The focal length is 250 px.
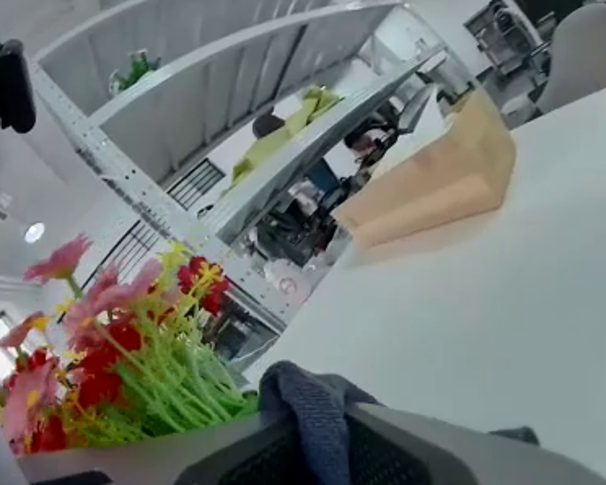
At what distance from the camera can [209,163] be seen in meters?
6.856

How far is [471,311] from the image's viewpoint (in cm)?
13.7

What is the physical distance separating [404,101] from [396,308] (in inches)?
84.94

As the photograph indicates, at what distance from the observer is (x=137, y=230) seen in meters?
5.950

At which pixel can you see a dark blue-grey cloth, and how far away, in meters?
(310, 435), 0.074 meters

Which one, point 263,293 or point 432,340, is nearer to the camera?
point 432,340

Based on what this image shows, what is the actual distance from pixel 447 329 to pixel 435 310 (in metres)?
0.024

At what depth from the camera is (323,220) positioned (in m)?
1.126

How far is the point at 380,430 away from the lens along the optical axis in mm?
66

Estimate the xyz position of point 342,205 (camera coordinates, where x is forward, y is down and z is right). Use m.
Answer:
(0.349, -0.053, 0.056)

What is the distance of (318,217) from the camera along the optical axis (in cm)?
118.3

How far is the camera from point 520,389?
0.076m

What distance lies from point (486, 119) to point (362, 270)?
0.783ft

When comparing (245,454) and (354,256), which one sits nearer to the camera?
(245,454)

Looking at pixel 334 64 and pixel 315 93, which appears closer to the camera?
pixel 315 93

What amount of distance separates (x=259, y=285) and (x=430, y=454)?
0.546 metres

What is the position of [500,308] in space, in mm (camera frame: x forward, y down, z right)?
(119, 37, 122)

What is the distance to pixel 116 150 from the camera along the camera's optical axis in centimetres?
52.5
